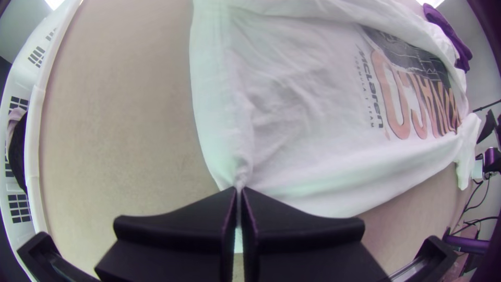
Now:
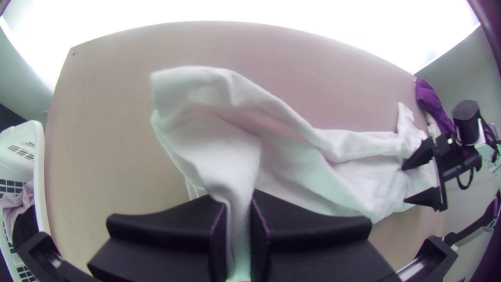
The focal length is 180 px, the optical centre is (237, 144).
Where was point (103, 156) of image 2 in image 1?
out of view
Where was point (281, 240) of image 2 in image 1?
on the gripper
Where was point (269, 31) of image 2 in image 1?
out of view
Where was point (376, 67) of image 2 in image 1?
out of view
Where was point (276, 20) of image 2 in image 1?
out of view
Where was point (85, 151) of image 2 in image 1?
out of view
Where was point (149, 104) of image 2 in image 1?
out of view
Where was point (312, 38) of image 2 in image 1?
out of view
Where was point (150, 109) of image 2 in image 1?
out of view
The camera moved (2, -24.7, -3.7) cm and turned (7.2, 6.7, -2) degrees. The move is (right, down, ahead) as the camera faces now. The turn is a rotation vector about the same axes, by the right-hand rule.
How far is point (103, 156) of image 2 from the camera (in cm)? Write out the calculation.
Match in image 1: out of view, so can't triangulate
Depth ≈ 17.9 cm
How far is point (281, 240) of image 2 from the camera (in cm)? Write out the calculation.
Match in image 1: it moves with the camera, so can't triangulate
Depth ≈ 3.9 cm
